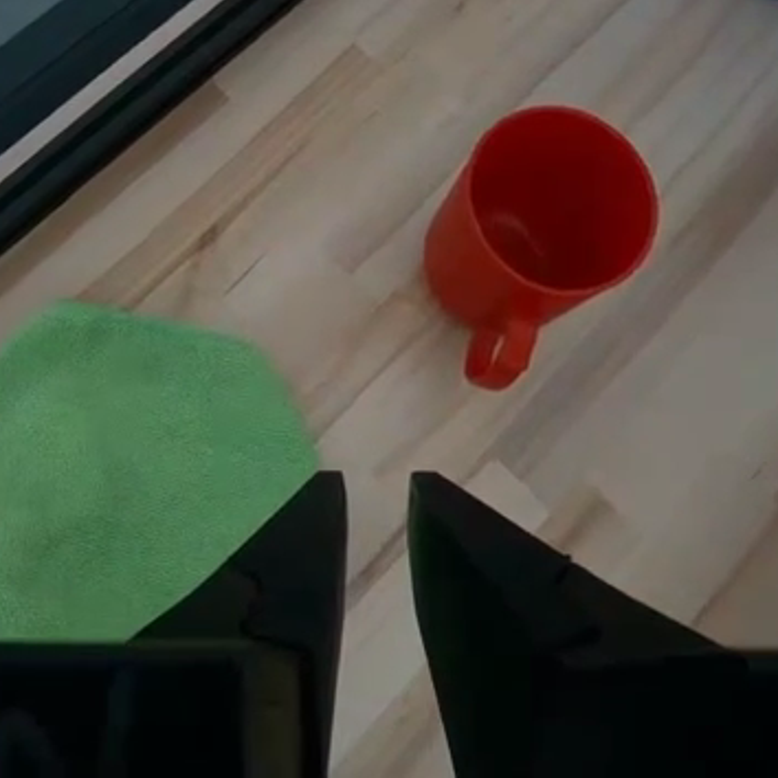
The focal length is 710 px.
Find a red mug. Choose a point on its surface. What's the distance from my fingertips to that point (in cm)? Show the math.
Where the fingertips would meet: pixel (389, 514), depth ≈ 11.0 cm
Red mug: pixel (541, 231), depth ≈ 37.6 cm
Ahead = object depth − fingertip depth = 37.6 − 11.0 = 26.6 cm
Right of the fingertips ≈ 10.5 cm
Down from the fingertips ≈ -10.3 cm
Straight-line distance = √(ahead² + right² + down²) = √(26.6² + 10.5² + (-10.3)²) = 30.4 cm
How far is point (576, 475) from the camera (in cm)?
37.3
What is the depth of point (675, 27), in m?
0.43
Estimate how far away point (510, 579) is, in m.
0.07
